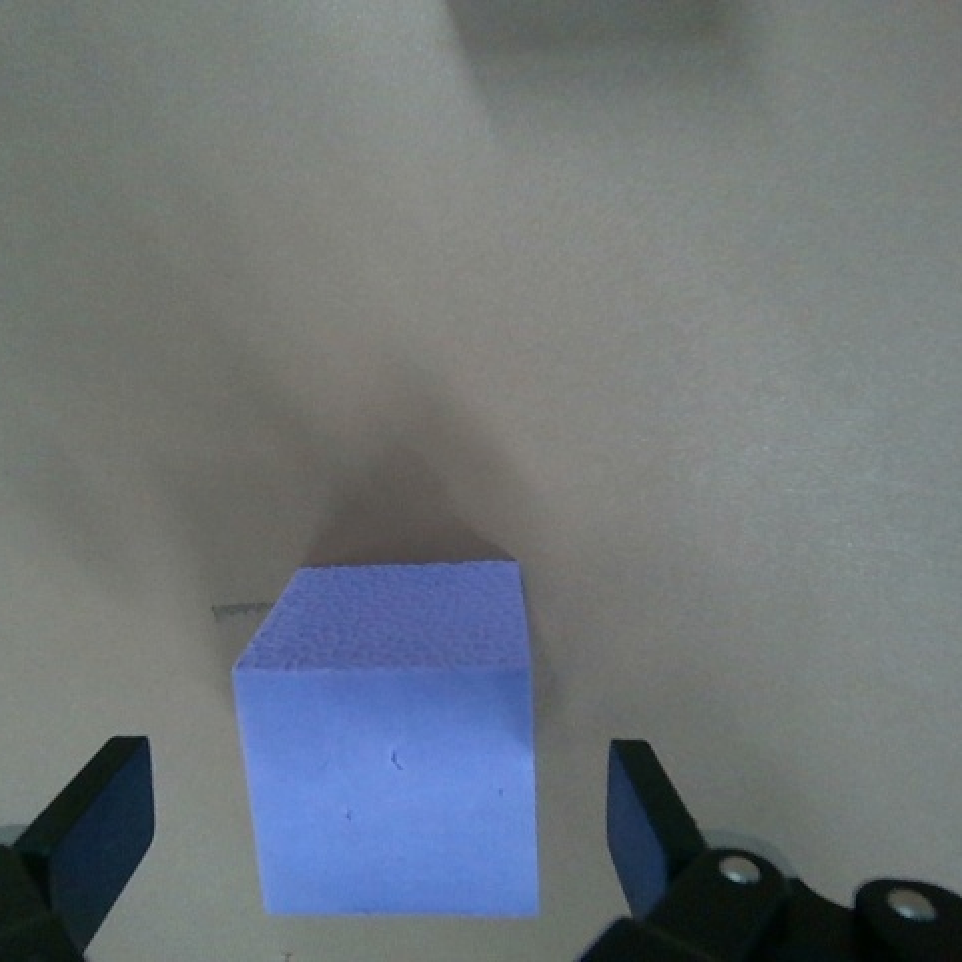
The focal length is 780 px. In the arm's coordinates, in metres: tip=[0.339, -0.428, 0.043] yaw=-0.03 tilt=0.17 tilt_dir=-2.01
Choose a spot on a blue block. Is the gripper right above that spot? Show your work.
Blue block: at (385, 702)
Spot straight below the gripper: (380, 783)
Gap right in the picture ≈ 0.004 m
Gap up in the picture ≈ 0.025 m
Picture right, in the arm's axes = (cos(yaw), sin(yaw)) = (cos(-0.03), sin(-0.03)) = (1.000, -0.030)
Picture up, in the arm's axes = (-sin(yaw), cos(yaw)) = (0.030, 1.000)
Move = gap right * picture right + gap up * picture up = 0.004 * (1.000, -0.030) + 0.025 * (0.030, 1.000) = (0.005, 0.025) m
New position = tip + move = (0.339, -0.428) + (0.005, 0.025) = (0.344, -0.403) m
Length of the move = sqrt(0.005^2 + 0.025^2) = 0.025 m
Lined up (within 0.02 m)? 0.025 >= 0.02, so no
